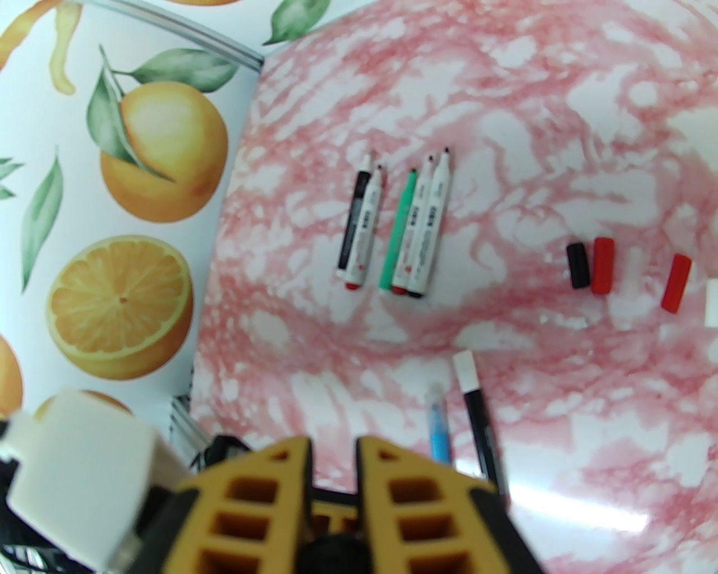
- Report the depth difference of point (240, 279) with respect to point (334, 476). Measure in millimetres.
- 189 millimeters
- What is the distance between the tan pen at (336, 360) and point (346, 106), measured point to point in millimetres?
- can't see any tan pen
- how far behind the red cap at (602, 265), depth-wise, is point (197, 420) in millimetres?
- 381 millimeters
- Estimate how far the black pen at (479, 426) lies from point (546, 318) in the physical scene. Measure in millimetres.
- 93 millimeters
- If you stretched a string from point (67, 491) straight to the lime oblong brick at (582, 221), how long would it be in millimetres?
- not in this picture
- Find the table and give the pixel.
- (561, 140)
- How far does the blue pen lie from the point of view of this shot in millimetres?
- 274 millimeters
